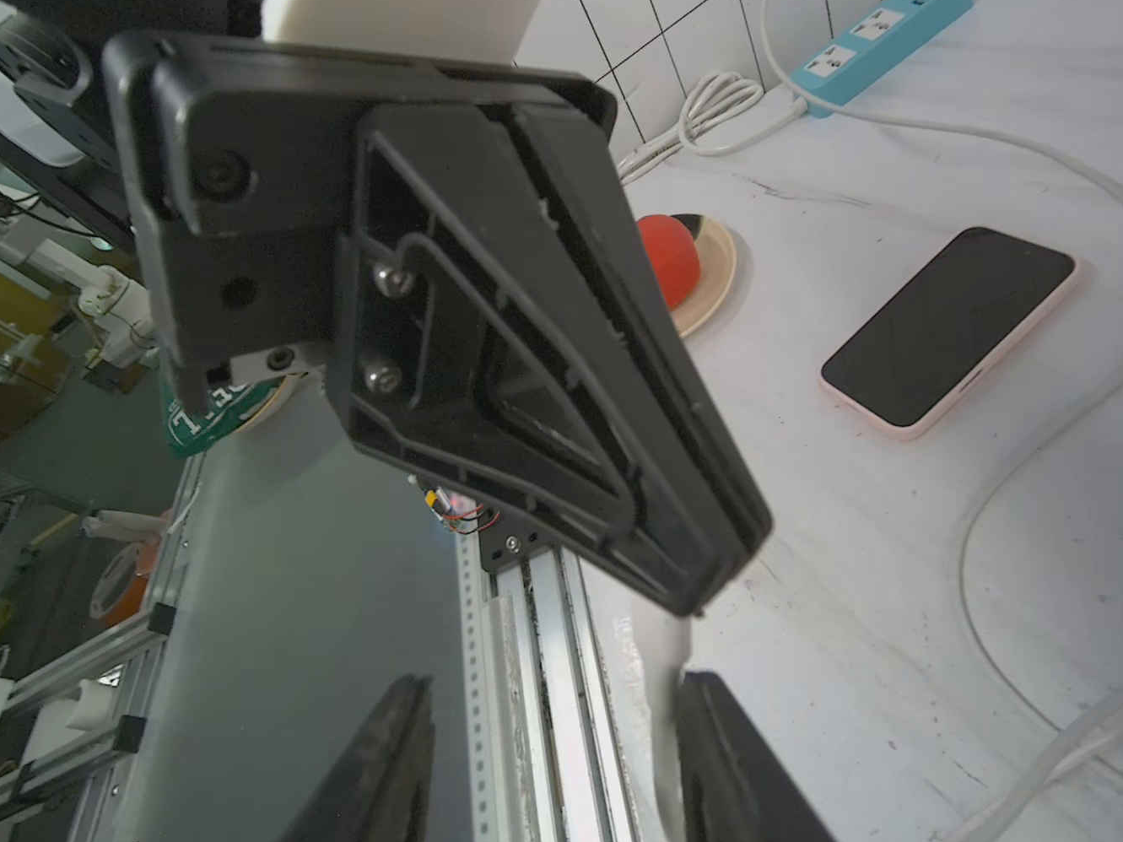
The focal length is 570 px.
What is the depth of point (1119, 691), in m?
0.253
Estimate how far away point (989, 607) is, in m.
0.291
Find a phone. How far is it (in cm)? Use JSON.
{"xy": [991, 285], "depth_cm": 37.3}
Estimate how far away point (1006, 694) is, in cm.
26.9
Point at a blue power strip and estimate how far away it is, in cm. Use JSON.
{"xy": [907, 18], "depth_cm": 52.1}
